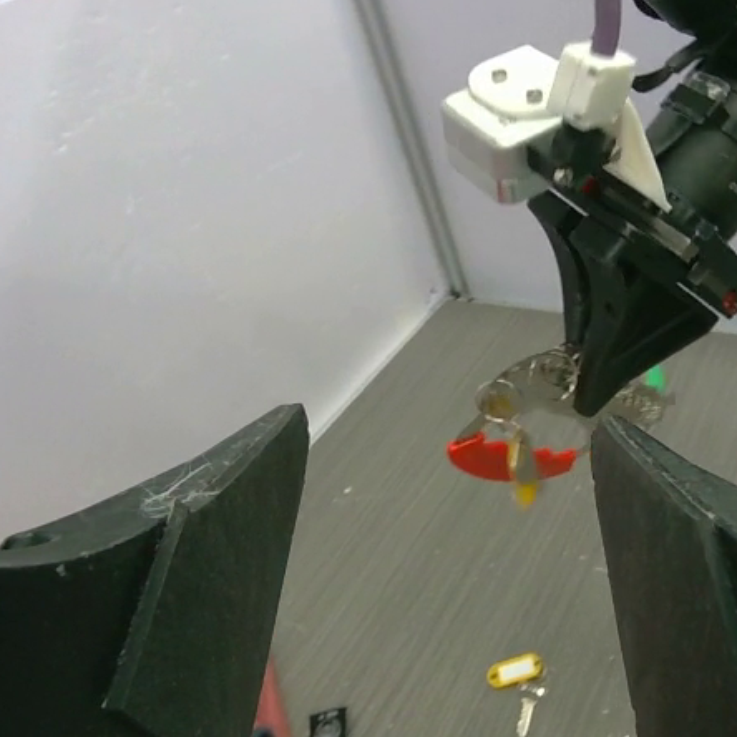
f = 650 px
**Question:** What's the spacing between the jaw tips and the flat red tag at (482, 455)?
a) 17.8 centimeters
b) 2.1 centimeters
c) 4.3 centimeters
d) 8.8 centimeters
**Answer:** a)

**Question:** Does reaching the yellow-headed key at (525, 473) mean moving the hand left or right?
a) left
b) right
**Answer:** b)

**Question:** Determine the axial distance between the fingertips and the yellow-headed key at (525, 473).
a) 14.6 centimeters
b) 2.3 centimeters
c) 7.8 centimeters
d) 4.2 centimeters
**Answer:** c)

